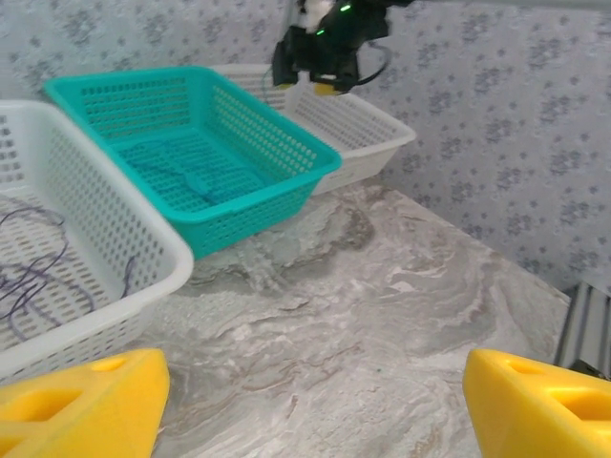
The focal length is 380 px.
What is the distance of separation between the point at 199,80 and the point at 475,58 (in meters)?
0.472

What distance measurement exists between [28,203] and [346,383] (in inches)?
16.79

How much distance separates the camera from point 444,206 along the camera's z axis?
0.749 metres

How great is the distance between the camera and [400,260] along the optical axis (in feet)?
1.829

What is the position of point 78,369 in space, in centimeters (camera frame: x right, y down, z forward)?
(-4.9, 3.0, 7.9)

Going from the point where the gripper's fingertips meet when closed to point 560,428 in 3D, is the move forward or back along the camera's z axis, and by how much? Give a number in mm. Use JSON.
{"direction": "back", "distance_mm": 33}

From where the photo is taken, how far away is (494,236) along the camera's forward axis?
70.7 centimetres

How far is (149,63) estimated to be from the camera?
61.9 centimetres

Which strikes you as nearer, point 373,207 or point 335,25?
point 335,25

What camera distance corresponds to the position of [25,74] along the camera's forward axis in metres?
0.495

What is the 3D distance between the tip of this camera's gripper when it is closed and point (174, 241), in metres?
0.260

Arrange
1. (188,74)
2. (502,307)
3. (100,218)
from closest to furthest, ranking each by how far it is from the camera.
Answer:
1. (100,218)
2. (502,307)
3. (188,74)

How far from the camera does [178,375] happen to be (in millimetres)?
342

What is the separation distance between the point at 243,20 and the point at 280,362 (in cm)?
64.1

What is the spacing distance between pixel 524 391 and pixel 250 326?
357mm

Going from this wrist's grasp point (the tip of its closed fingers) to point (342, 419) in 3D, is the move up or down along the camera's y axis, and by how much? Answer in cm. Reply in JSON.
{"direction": "down", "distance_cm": 14.3}

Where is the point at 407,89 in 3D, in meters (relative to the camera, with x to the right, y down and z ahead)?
(0.186, -0.270, 0.716)

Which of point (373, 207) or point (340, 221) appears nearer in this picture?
point (340, 221)

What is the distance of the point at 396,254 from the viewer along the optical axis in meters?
0.566

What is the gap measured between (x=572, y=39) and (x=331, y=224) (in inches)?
17.44

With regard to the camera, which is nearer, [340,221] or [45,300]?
[45,300]

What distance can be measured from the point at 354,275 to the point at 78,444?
45.8 cm

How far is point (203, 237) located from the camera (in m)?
0.415

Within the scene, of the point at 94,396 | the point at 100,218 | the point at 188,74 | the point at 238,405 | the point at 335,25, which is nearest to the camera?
the point at 94,396

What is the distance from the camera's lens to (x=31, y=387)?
71 mm

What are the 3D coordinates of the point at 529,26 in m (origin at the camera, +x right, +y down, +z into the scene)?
(0.334, -0.310, 0.565)

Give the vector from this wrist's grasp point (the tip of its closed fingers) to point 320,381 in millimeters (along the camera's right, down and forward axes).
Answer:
(9, 117, 281)
